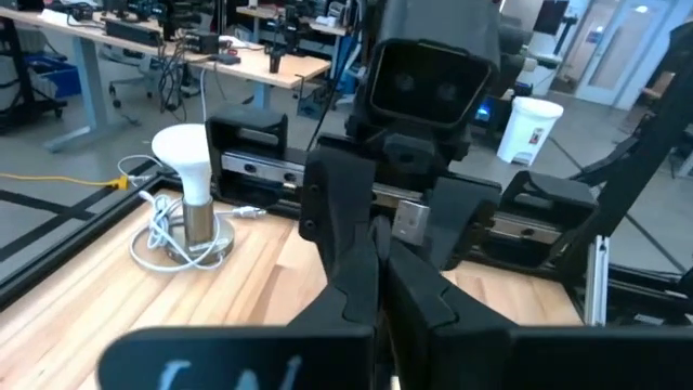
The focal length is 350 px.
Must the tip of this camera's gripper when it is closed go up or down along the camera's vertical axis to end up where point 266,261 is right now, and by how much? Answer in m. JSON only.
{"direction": "down", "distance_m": 0.074}

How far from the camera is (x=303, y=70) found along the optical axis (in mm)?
1884

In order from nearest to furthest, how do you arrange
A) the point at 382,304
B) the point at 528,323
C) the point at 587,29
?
the point at 382,304, the point at 528,323, the point at 587,29

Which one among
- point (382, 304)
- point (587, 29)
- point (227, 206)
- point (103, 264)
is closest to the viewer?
point (382, 304)

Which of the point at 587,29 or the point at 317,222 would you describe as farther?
the point at 587,29

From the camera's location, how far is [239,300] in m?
0.445

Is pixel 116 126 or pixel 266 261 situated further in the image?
pixel 116 126

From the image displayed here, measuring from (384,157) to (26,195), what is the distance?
2338 mm

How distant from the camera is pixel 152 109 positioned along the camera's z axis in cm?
298.5

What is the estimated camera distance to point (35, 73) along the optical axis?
7.871 feet

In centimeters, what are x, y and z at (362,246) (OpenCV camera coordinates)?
(0.4, 1.4, 10.2)

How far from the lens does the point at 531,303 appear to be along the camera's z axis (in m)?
0.543

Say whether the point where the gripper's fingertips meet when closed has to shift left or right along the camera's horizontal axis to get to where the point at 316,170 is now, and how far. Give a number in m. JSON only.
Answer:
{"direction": "left", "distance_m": 0.024}

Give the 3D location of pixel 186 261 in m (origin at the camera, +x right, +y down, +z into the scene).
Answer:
(-0.220, 0.086, 0.472)

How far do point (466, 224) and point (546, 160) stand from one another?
3.720 m

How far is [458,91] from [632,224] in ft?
10.967

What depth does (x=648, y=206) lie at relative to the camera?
3.053 m

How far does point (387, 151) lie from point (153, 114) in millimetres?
3292

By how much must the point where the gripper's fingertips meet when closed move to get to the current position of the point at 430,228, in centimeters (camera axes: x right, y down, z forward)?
(2.6, -0.6, 4.5)

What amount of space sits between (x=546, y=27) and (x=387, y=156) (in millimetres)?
3928

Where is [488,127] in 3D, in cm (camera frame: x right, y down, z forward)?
(145.9, -74.1, 365.6)

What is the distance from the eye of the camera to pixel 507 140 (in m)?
3.414

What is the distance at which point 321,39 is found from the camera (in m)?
3.567

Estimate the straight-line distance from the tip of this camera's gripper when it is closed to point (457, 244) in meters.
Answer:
0.060

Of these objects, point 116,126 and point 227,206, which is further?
point 116,126

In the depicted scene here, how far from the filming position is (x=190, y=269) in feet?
1.553

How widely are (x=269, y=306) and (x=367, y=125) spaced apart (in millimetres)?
343
